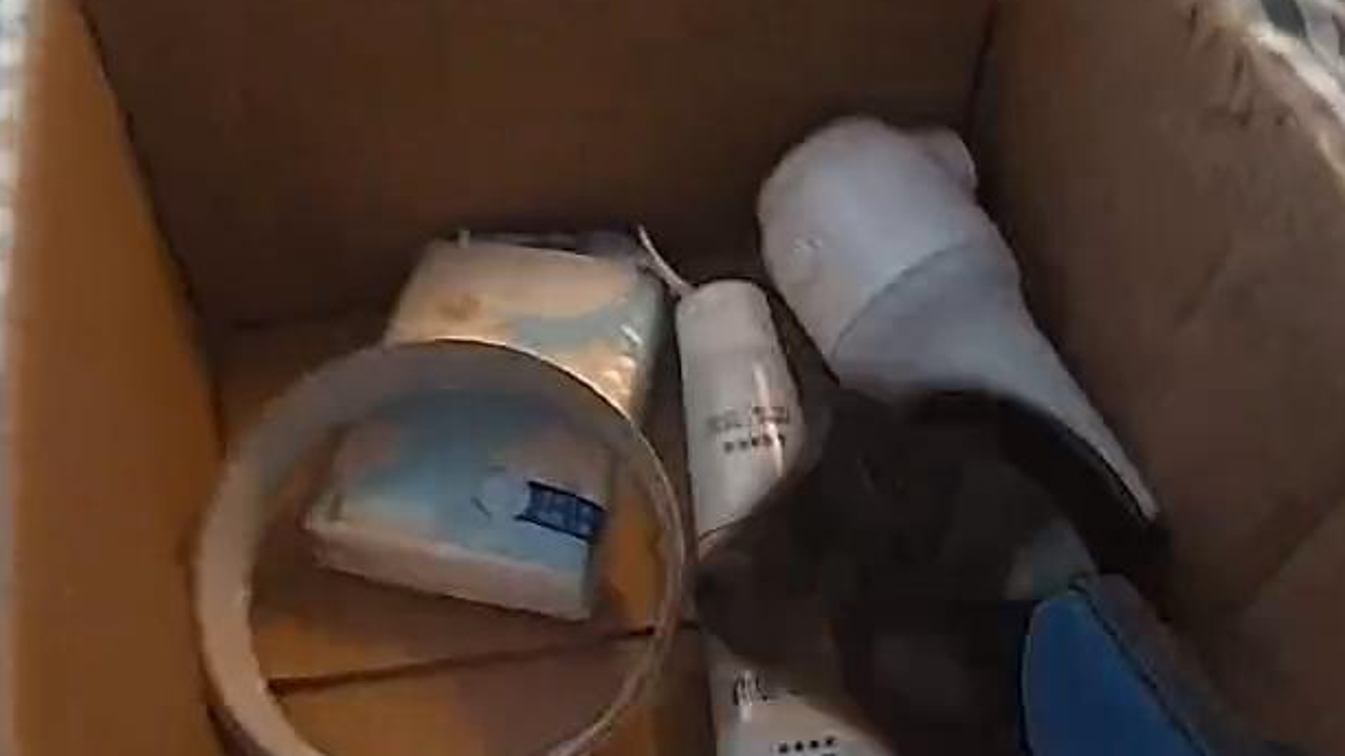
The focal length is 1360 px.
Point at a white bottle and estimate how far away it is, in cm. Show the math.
Position in the image: (906, 273)
Endpoints: (863, 397), (1029, 306)
Span in pixels = √((1029 − 863)² + (397 − 306)²) = 189 px
Real span ≈ 3.6 cm
Depth = focal length × real span ÷ span in pixels = 1360 × 3.6 ÷ 189 = 25.9 cm
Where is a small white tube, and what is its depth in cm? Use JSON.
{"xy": [737, 407], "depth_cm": 25.2}
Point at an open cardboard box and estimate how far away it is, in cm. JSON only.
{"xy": [517, 106], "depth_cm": 25.9}
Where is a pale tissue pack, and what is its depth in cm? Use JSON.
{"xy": [453, 504], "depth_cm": 23.6}
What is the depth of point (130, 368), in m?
0.215
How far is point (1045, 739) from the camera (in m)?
0.106
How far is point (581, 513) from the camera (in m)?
0.233
